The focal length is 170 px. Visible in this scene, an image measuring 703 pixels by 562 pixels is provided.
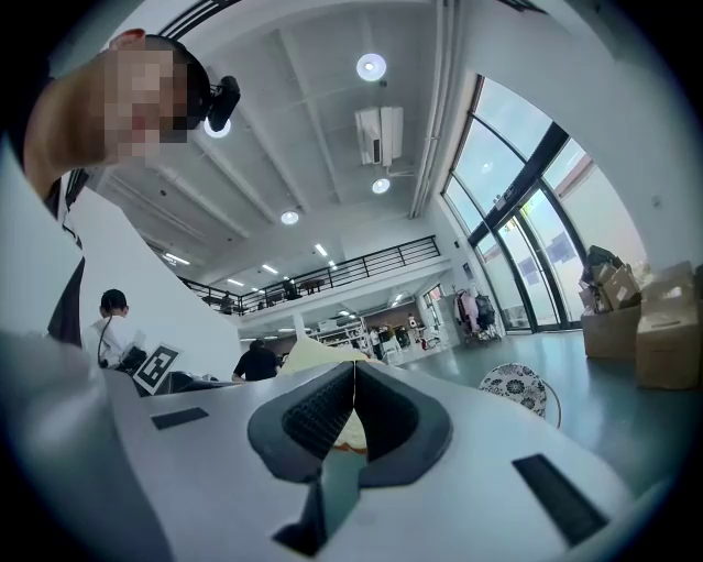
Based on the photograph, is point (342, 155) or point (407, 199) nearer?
point (342, 155)

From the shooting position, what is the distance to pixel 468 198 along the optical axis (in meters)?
3.533

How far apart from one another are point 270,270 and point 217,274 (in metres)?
2.519

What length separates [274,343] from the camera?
7841mm

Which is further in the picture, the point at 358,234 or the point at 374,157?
the point at 358,234

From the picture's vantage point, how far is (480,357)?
9.087 feet

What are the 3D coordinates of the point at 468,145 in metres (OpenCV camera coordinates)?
(2.626, -3.066, 2.660)

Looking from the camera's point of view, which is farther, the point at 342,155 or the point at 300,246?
the point at 300,246

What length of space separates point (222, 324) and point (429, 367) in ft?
16.561

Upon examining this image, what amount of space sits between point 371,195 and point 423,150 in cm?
278.3

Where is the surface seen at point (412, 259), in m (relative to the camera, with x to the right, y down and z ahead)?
(2.051, -0.747, 5.424)

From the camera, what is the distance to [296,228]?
6.363m

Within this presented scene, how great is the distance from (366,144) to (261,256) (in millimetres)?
5573

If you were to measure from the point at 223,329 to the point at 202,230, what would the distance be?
4.688 metres

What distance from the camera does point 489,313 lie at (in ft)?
9.790

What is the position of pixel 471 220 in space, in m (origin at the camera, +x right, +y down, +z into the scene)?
(3.207, -1.624, 3.741)

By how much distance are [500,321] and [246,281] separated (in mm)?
10760

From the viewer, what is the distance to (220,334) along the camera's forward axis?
3.128 m

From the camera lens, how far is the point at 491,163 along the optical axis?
231.1cm

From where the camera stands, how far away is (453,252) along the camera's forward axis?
449.8 cm

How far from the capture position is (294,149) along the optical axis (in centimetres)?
384.3
